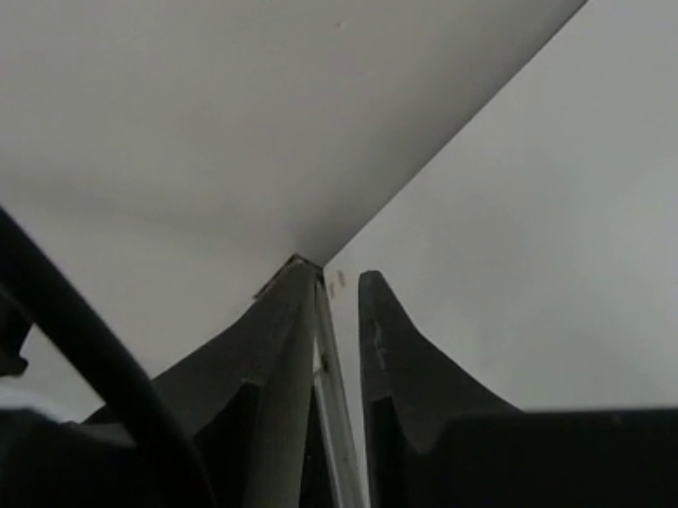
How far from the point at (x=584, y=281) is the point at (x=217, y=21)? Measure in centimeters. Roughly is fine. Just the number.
46
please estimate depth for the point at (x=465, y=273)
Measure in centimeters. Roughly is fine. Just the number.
65
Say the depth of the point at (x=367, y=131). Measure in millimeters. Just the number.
843
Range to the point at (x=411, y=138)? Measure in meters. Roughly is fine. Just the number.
0.86
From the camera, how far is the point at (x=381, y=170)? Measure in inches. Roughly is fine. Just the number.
35
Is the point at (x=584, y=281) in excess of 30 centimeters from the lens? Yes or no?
Yes
